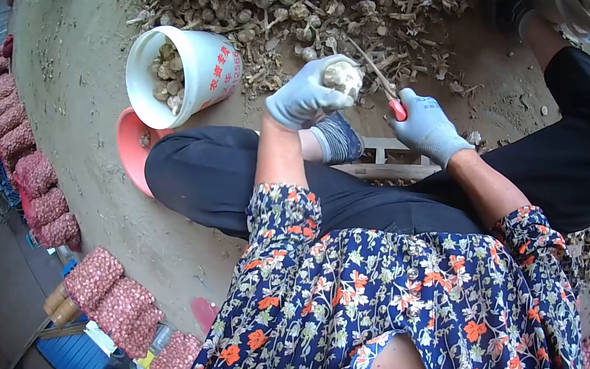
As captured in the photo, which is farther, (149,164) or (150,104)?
(150,104)

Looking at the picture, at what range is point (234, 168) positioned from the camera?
0.387 m

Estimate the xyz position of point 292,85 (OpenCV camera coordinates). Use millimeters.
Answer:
(-4, -134, 327)

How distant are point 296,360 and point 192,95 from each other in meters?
0.521

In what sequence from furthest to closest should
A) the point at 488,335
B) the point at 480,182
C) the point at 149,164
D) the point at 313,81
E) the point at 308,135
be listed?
the point at 308,135 → the point at 149,164 → the point at 313,81 → the point at 480,182 → the point at 488,335

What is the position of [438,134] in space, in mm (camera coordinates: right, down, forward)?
(188, -68, 293)

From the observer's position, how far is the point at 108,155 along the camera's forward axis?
117.4cm

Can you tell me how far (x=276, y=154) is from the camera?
34.8 centimetres

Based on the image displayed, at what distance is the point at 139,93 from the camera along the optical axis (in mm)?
579

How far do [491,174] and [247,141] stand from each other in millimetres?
395

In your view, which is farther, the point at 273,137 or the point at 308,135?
the point at 308,135

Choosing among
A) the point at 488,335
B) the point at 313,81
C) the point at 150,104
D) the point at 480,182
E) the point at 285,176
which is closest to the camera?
the point at 488,335

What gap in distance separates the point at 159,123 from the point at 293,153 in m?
0.417

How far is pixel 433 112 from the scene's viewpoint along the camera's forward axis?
0.306m

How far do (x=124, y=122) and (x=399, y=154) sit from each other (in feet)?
3.290

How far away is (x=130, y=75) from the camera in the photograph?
536 millimetres

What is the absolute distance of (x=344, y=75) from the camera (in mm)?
301

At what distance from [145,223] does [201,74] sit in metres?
1.160

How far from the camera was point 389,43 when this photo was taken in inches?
19.20

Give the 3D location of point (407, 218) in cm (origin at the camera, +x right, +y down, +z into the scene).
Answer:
(13.8, 4.2, 29.1)

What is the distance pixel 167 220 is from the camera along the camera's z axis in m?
1.179

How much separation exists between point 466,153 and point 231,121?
2.071ft

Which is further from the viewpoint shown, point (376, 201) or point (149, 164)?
point (149, 164)
